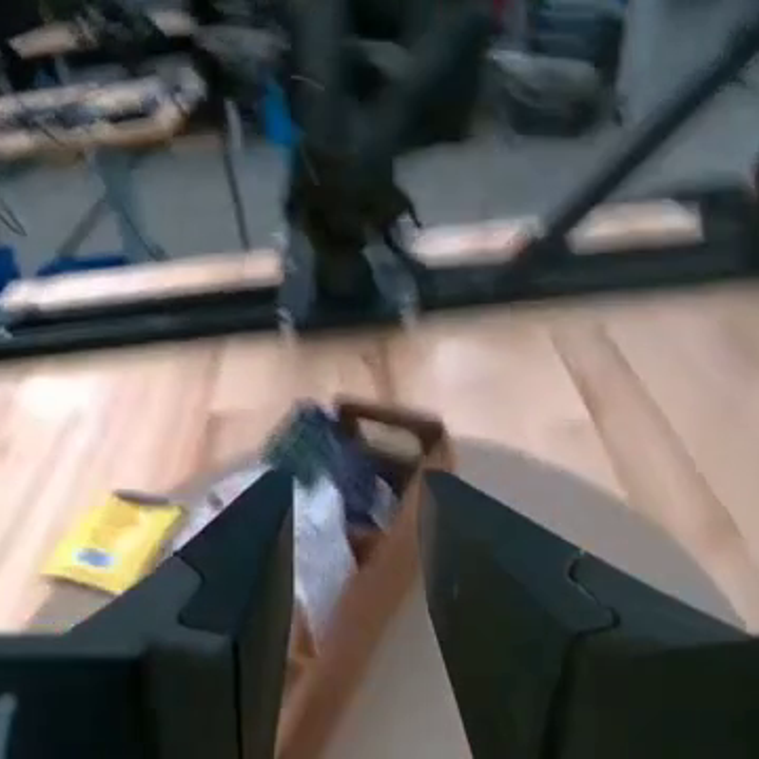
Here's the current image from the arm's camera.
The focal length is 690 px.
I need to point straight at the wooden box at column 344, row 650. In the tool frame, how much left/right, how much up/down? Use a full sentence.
To line the gripper up with the wooden box at column 344, row 650 in its own frame, it should move 1.0 centimetres right and 15.5 centimetres down.

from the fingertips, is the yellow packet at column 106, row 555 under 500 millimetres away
yes

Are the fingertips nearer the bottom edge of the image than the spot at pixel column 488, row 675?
No.

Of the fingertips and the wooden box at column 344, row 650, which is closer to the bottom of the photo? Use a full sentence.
The wooden box at column 344, row 650 is nearer the bottom of the photo than the fingertips.

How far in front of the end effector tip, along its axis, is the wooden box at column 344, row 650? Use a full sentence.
Only counting the approach direction, the wooden box at column 344, row 650 is forward of the fingertip plane by 14.4 centimetres.

